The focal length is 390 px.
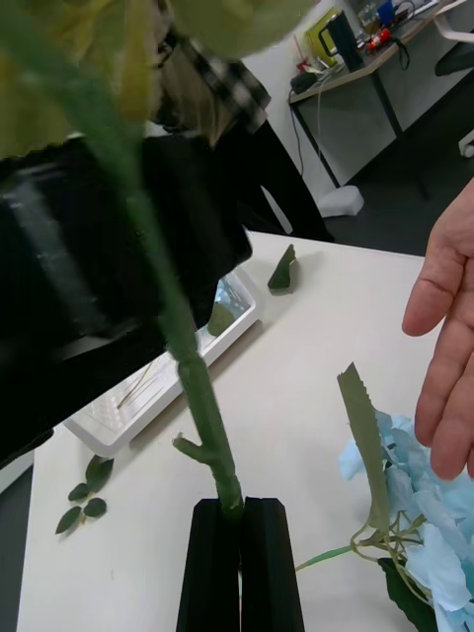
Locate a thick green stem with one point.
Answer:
(197,395)

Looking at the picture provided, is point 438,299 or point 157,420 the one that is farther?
point 157,420

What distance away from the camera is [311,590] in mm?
317

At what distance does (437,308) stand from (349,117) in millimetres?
2648

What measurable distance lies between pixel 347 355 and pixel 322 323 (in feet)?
0.279

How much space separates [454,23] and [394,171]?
0.798m

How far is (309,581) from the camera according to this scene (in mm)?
323

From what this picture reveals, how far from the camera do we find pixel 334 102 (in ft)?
7.809

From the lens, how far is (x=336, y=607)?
29.8 centimetres

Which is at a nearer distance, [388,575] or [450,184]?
[388,575]

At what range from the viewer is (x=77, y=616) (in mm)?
447

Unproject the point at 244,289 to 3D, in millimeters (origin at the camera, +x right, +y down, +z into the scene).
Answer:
(20, -46, 643)

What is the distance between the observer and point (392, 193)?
2244mm

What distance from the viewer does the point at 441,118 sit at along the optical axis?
2516 mm

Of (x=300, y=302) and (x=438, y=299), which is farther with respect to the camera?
(x=300, y=302)

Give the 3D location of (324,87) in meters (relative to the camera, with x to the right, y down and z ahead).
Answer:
(0.470, -1.173, 1.960)

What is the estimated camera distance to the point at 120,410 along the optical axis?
722 mm

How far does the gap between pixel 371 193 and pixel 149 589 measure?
2.451 m
